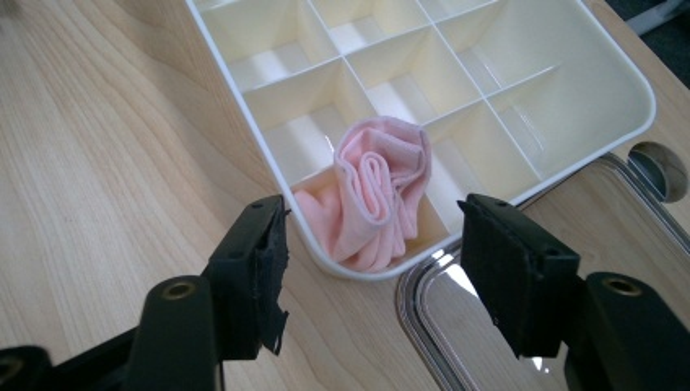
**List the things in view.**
Pink cloth, divided white box, clear plastic lid, black gripper fingers, wooden table

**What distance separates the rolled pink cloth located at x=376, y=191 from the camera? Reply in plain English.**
Roughly 6.4 in from the viewpoint.

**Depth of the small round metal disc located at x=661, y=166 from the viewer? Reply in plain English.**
The depth is 11.1 in.

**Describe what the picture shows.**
A black gripper is poised over a white compartment box on a light wooden table, with a folded pink cloth in a corner compartment and a clear plastic lid beside the box.

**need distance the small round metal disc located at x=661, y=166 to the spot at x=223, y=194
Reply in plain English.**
My estimate is 13.2 in.

